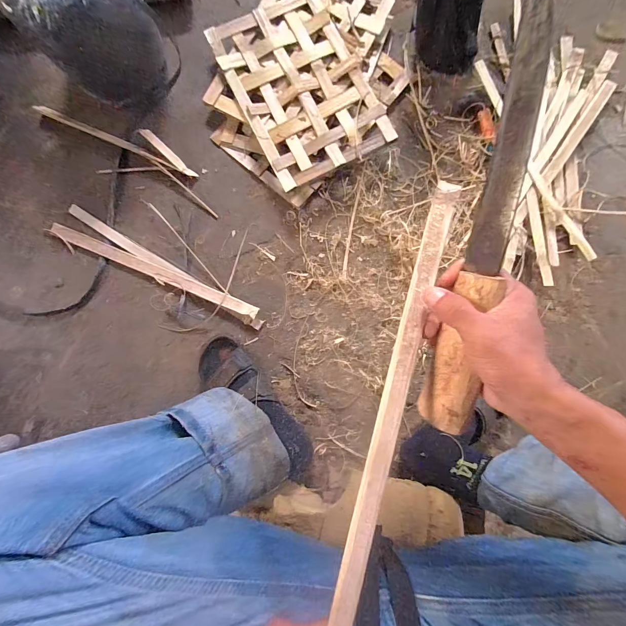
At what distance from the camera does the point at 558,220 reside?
56.8 centimetres

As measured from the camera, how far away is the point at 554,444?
21.6 centimetres

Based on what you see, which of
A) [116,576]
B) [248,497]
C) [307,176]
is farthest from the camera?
[307,176]

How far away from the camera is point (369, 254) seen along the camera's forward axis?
0.607m

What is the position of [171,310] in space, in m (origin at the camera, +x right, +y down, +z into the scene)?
(-0.259, -0.004, 0.590)

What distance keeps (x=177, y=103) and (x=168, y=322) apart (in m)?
0.410

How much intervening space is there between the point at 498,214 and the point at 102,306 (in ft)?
2.160

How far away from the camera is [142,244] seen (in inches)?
24.12

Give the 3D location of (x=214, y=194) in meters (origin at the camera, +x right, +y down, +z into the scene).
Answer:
(-0.190, -0.228, 0.618)

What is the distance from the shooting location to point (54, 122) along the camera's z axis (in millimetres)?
624

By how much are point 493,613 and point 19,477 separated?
0.427 m

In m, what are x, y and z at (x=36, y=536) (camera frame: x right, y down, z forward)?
(-0.190, 0.154, 0.221)

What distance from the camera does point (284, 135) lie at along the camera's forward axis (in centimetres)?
58.0

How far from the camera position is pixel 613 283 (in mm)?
607

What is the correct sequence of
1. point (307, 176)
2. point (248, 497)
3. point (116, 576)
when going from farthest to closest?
point (307, 176) > point (248, 497) > point (116, 576)

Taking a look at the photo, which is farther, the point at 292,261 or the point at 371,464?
the point at 292,261

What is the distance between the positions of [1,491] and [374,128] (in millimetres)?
689

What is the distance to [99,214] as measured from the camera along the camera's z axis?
0.607 metres

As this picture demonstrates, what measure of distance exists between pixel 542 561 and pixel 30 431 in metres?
0.792

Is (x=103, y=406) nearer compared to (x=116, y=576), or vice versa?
(x=116, y=576)

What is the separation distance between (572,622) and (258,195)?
688 millimetres

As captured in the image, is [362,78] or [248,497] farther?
[362,78]

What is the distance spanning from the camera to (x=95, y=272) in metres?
0.598
